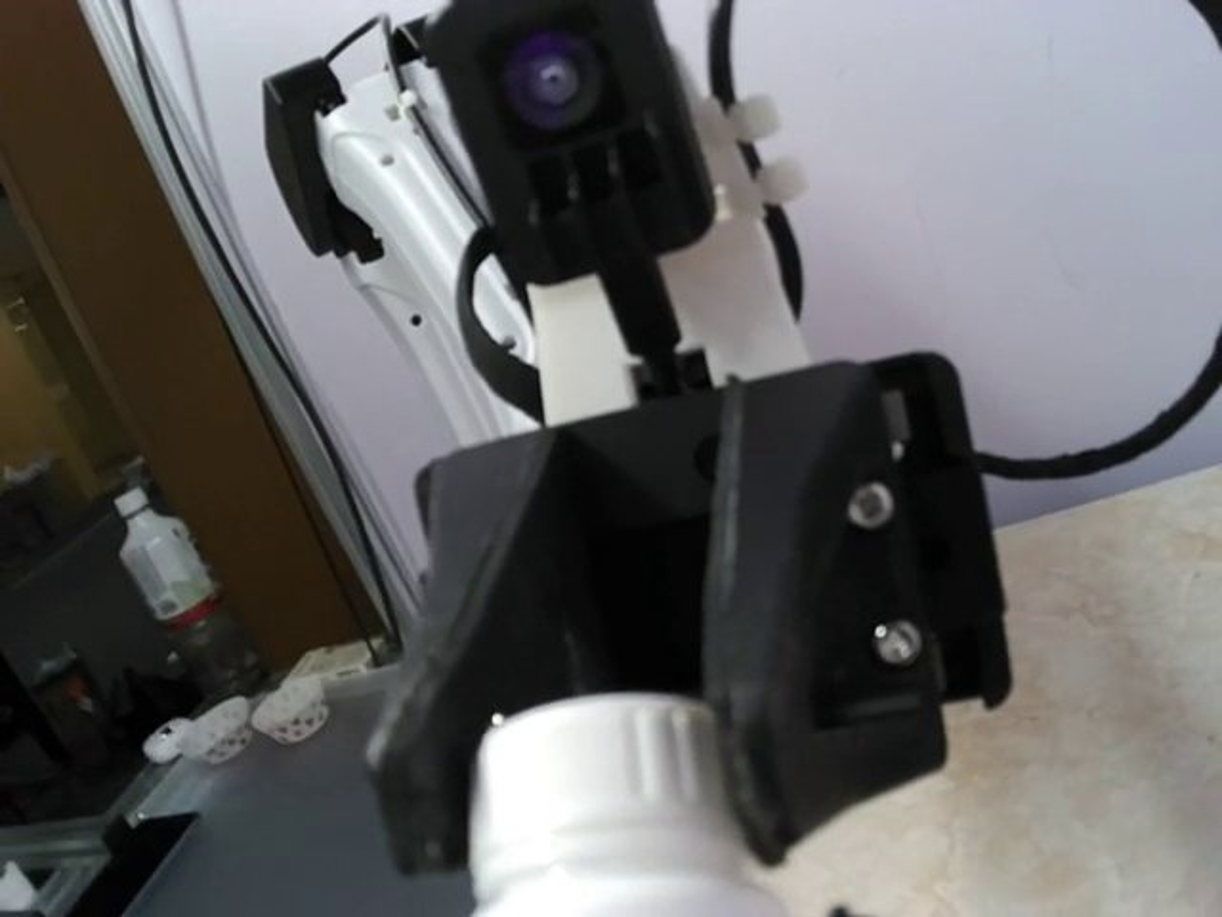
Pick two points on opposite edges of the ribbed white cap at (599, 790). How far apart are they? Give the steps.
Actual span ≈ 1.6 cm
Edges: (589, 700), (608, 869)
Span in the image = sqrt((608 - 589)^2 + (869 - 700)^2) = 170 px
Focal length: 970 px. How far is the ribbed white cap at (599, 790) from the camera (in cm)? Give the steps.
Depth = focal length * actual span / span in the image = 970 * 1.6 / 170 = 9.1 cm
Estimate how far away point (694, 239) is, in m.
0.15
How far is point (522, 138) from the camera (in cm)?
14.9
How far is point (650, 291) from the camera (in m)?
0.17
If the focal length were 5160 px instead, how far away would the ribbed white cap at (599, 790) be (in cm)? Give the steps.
Depth = focal length * actual span / span in the image = 5160 * 1.6 / 170 = 48.6 cm
